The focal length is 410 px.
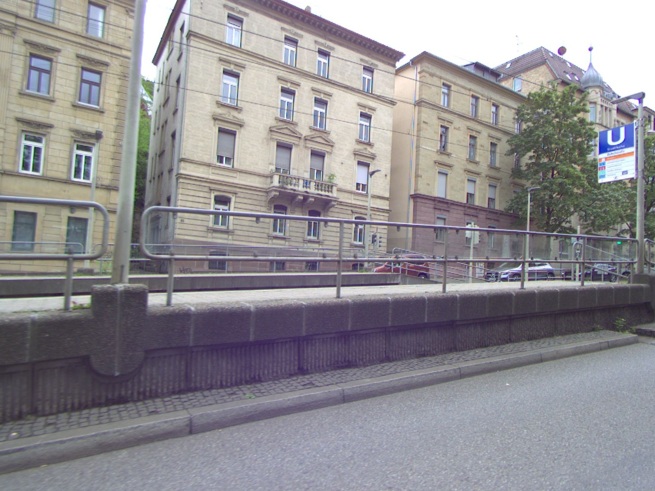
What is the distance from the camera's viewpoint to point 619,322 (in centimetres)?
829

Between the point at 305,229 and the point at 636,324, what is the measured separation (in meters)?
19.5

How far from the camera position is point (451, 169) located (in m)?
33.5

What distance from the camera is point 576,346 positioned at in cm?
651

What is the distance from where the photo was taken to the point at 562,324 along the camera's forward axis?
7184 millimetres

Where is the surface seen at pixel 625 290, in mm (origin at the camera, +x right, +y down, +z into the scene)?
(5803, 857, 8317)

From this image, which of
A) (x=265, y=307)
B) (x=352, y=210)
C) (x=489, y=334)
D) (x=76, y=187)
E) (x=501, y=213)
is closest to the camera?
(x=265, y=307)

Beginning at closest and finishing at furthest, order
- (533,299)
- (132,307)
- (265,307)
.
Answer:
1. (132,307)
2. (265,307)
3. (533,299)

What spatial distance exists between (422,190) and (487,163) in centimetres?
789

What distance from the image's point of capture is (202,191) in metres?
22.6

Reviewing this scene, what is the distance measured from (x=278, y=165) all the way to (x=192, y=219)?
632 cm

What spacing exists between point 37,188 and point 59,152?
189 cm

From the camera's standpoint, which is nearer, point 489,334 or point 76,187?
point 489,334

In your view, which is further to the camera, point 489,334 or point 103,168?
point 103,168

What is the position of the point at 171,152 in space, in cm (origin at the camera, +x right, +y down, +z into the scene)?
(-906, -523, 2380)

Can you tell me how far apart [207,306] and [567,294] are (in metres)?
6.10

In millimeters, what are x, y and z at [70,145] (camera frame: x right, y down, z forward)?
(-12212, -4577, 19234)

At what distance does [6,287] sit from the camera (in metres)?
9.24

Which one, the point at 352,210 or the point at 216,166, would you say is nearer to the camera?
the point at 216,166

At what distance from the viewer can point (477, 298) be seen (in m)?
5.95

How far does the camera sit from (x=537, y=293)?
22.0 feet

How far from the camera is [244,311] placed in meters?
4.02

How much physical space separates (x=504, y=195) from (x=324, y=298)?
36259 millimetres
